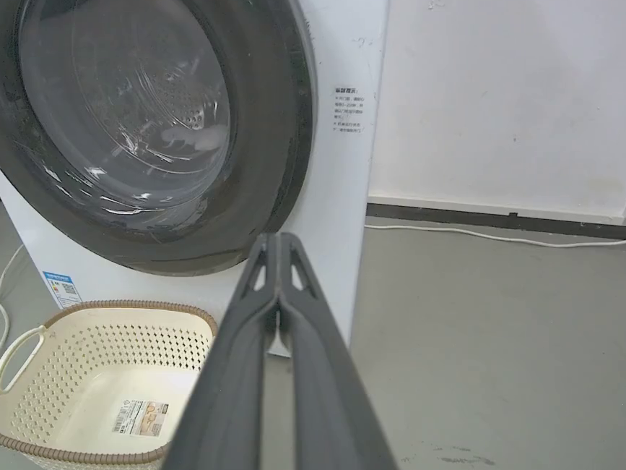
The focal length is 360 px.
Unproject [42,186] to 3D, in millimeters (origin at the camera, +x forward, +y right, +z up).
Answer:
(462, -391, 69)

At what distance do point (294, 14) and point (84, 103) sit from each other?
34.7 cm

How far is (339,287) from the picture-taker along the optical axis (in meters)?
0.515

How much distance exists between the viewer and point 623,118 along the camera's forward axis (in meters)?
0.831

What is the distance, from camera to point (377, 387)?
24.96 inches

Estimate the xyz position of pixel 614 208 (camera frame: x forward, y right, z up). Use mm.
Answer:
(951, 751, 67)

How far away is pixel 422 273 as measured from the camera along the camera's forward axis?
2.883 feet

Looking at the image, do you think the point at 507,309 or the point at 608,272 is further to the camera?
the point at 608,272

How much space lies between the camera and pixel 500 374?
0.665 meters

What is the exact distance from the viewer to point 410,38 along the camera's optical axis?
794mm

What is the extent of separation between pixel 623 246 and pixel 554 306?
1.140 ft

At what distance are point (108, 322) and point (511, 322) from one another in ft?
2.547

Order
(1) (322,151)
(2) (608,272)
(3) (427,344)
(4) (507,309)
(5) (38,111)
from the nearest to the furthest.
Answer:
(1) (322,151) → (5) (38,111) → (3) (427,344) → (4) (507,309) → (2) (608,272)

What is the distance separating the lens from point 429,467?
0.538 m

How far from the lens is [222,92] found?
407mm

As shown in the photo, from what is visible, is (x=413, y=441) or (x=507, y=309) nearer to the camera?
(x=413, y=441)

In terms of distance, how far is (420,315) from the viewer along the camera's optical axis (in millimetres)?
773

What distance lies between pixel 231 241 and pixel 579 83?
83.6 centimetres

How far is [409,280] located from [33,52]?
816 mm

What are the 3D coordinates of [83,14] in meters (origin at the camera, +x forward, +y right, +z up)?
(0.375, -0.272, 0.263)

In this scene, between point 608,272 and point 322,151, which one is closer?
point 322,151

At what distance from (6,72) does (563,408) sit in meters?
0.967

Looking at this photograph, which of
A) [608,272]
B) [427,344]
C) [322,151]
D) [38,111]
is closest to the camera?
[322,151]
